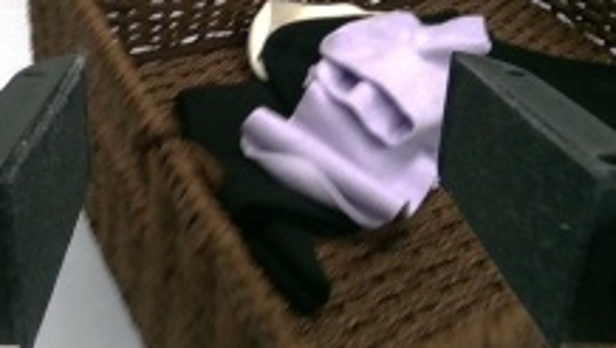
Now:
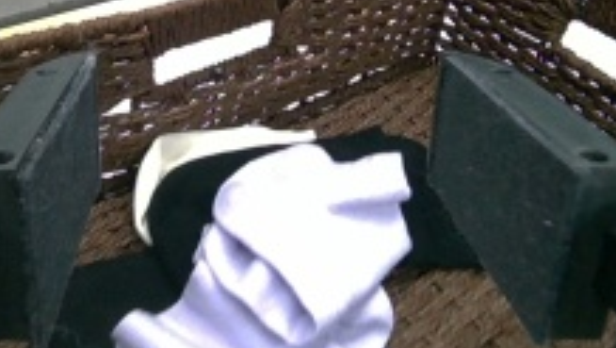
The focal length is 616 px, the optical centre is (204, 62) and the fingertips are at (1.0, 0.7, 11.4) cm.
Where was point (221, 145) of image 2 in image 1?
[321, 13]
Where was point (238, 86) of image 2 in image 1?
out of view
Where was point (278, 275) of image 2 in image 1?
[382, 92]
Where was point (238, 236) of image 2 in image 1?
[346, 65]
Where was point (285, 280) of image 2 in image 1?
[389, 96]
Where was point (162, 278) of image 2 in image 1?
[277, 100]
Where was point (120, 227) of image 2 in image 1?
[233, 71]
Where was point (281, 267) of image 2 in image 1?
[385, 86]
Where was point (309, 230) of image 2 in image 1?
[405, 67]
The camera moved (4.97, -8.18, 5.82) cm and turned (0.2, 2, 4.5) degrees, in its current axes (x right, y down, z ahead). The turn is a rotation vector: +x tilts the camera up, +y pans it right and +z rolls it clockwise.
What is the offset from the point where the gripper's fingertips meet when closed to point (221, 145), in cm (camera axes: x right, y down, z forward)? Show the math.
Same point in image 1: (321, 13)
Lens distortion: small
Corrected for the turn = (321, 13) rotated by (-0.2, -2, -4.5) degrees = (295, 7)
Disparity in y = 7 - 145 = -138 px
Pixels from centre = 7 - 62 = -55 px
Depth = (focal length * move down - pixels from centre * move ahead) / disparity = (616 * (-8.18) - (-55) * 5.82) / (-138) = (-5038.88 - (-320.1)) / (-138) = -4718.78 / (-138) = 34.2 cm
Right of the camera = (x - centre x) * depth / focal length = (221 - 204) * 34.2 / 616 = 0.9 cm
Down from the camera = (y - centre y) * depth / focal length = (145 - 62) * 34.2 / 616 = 4.6 cm
Offset = (right, down, depth) - fingertips = (0.9, 4.6, 34.2) - (1.0, 0.7, 11.4) = (-0.1, 3.9, 22.8) cm
Between the fingers? no
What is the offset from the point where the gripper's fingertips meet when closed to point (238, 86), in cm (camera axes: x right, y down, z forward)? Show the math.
Same point in image 1: out of view, so can't triangulate
Depth by eye ~ 35.4 cm
Right of the camera = (x - centre x) * depth / focal length = (238 - 204) * 35.4 / 616 = 2.0 cm
Down from the camera = (y - centre y) * depth / focal length = (86 - 62) * 35.4 / 616 = 1.4 cm
Offset = (right, down, depth) - fingertips = (2.0, 1.4, 35.4) - (1.0, 0.7, 11.4) = (1.0, 0.7, 24.0) cm
Between the fingers? no
